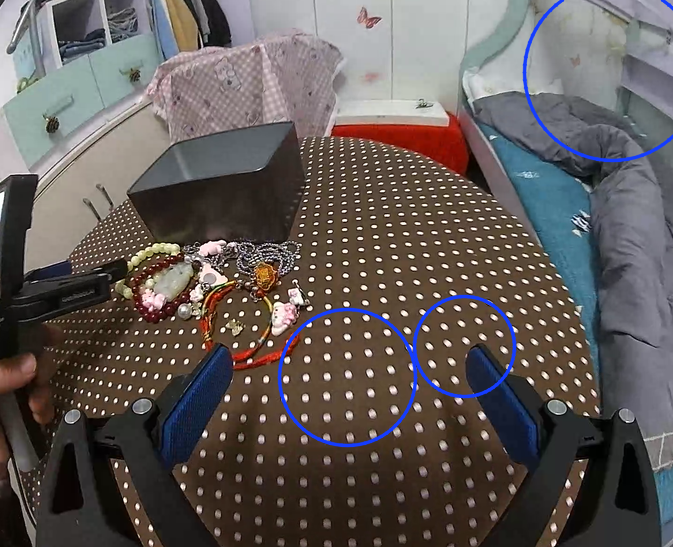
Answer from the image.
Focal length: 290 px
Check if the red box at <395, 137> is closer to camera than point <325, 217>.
nope

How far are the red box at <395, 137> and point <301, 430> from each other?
1.354 m

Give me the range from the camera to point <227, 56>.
0.709 m

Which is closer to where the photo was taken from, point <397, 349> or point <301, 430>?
point <301, 430>

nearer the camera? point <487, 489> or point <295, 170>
point <487, 489>

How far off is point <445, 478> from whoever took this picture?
0.111 m

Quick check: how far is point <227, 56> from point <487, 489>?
1.115 m

